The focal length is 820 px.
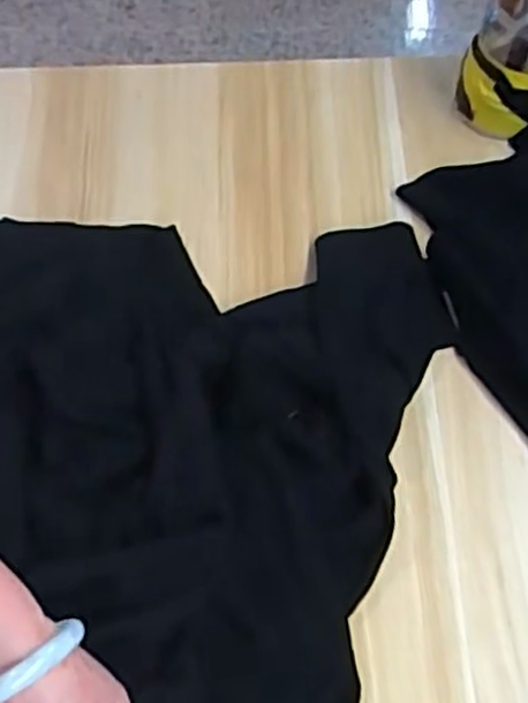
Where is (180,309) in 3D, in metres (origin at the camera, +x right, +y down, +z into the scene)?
(-0.062, -0.031, 0.609)

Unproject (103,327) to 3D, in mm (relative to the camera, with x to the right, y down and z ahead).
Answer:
(-114, -17, 584)

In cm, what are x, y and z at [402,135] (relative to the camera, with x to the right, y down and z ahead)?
(11.9, -18.5, 70.2)

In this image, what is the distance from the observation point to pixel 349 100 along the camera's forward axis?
27.72 inches

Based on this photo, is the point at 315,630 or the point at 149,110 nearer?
the point at 315,630

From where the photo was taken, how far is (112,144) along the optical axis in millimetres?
724

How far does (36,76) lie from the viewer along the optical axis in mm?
736

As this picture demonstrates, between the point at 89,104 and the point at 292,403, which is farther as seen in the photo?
the point at 89,104

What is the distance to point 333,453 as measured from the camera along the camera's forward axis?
56.7 centimetres

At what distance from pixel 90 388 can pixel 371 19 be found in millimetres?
1557

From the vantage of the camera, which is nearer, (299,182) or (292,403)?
(292,403)

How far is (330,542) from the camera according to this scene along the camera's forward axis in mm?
553

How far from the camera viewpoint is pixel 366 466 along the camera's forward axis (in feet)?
1.86

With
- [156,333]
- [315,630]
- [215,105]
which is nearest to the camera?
[315,630]

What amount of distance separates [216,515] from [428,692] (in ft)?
0.58

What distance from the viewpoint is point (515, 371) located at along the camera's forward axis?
59.5cm

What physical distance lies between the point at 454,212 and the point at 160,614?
0.37 m

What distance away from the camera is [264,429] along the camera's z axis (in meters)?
0.56

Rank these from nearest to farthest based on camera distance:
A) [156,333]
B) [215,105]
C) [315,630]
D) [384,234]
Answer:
[315,630] → [156,333] → [384,234] → [215,105]

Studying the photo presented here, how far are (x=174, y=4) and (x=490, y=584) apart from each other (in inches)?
63.46

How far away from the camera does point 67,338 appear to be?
57.2 cm

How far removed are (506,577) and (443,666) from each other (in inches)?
2.93

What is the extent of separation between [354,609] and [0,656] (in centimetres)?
24.0
